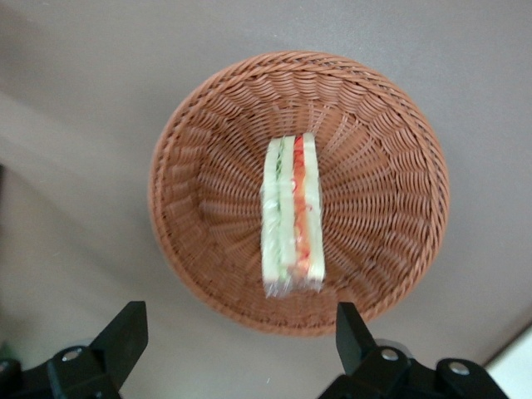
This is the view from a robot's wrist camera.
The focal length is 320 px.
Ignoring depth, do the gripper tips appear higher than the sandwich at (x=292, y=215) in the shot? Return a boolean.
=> false
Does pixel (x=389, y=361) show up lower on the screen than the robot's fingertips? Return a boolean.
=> true
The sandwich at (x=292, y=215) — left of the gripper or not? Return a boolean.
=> false
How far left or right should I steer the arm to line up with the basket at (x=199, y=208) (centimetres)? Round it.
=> 7 cm to the left
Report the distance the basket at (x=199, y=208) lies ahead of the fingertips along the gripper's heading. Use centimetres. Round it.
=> 22 cm
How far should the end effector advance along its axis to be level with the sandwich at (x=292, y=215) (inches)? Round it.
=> 5 in
